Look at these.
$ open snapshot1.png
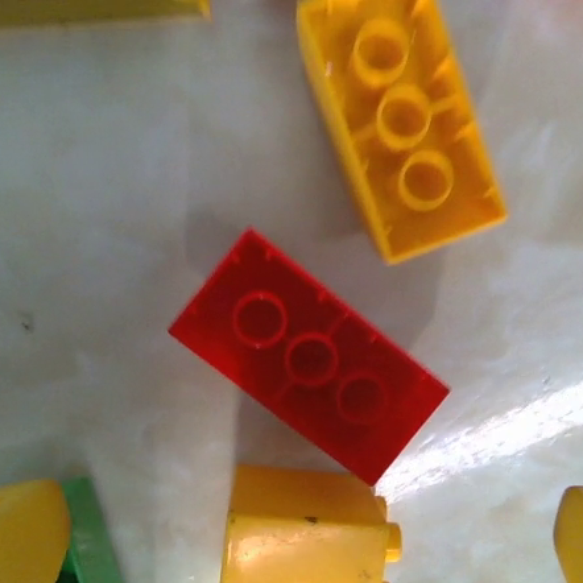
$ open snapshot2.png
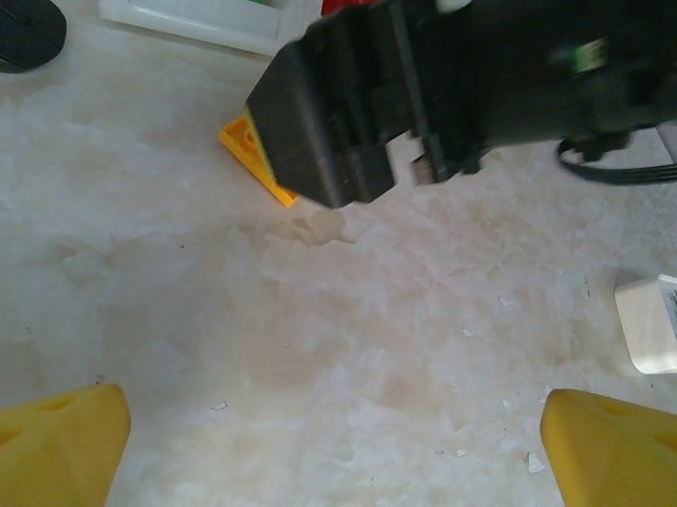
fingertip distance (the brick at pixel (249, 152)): 201 mm
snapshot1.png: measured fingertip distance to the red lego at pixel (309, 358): 42 mm
